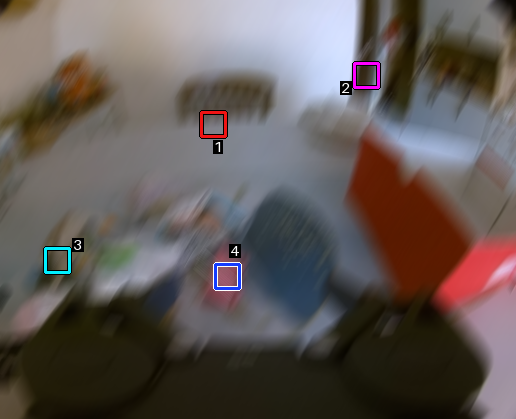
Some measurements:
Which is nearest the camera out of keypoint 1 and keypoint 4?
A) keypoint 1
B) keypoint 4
B

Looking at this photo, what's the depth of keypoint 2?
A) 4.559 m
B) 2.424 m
B

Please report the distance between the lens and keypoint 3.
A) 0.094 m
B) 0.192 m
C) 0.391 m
B

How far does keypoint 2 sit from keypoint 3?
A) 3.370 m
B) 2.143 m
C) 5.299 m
A

